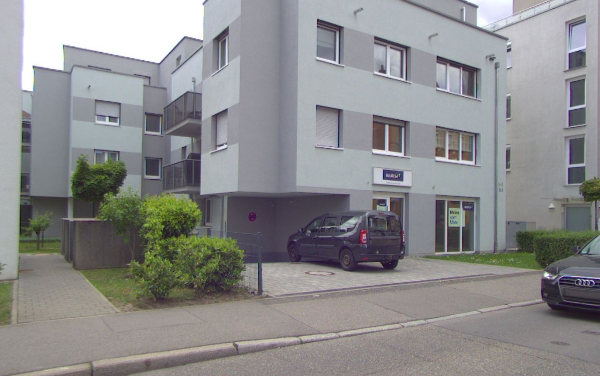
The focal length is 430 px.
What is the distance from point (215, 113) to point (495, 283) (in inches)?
415

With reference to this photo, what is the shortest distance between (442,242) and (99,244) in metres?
13.3

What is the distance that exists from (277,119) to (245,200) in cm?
487

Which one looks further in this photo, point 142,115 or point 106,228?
point 142,115

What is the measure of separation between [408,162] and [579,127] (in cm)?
1069

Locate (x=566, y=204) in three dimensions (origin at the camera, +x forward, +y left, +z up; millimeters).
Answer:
(22369, -13227, -814)

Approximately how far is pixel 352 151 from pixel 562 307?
8480 millimetres

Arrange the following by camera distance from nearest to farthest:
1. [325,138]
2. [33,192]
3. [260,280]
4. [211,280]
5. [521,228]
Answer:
[211,280]
[260,280]
[325,138]
[521,228]
[33,192]

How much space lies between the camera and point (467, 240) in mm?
19442

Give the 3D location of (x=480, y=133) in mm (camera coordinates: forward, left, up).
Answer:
(19520, -7849, 2292)

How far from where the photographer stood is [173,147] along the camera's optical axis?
78.7 feet

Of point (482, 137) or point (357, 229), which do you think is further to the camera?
point (482, 137)

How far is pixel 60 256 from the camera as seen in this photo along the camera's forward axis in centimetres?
1388

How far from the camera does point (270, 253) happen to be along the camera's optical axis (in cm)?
1890

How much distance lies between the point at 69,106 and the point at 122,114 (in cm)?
283

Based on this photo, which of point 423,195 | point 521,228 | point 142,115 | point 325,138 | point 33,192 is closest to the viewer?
point 325,138

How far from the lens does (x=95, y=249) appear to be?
36.7 feet

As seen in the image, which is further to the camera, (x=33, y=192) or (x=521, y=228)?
(x=33, y=192)

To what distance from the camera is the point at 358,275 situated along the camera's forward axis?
10.6 m

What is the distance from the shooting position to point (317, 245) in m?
12.8

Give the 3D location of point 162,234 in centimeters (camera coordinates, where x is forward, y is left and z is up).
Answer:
(1018, 334, -108)

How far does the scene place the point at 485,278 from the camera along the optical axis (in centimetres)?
1063

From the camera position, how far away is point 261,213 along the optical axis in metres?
18.8
